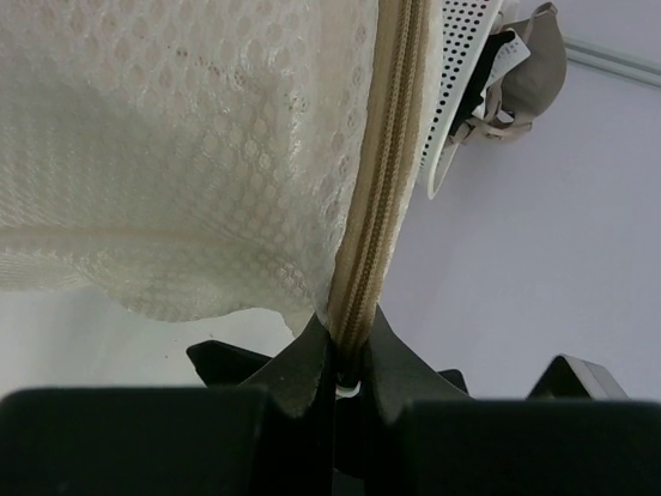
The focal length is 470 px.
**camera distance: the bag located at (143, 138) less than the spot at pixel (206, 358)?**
yes

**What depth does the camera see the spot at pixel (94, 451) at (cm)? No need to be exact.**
approximately 3 centimeters

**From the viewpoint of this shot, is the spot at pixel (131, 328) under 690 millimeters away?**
yes

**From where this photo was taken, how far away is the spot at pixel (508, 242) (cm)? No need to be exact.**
approximately 77 centimeters

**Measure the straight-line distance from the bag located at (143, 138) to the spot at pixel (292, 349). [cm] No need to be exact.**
approximately 7 centimeters

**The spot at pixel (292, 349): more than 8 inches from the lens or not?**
no

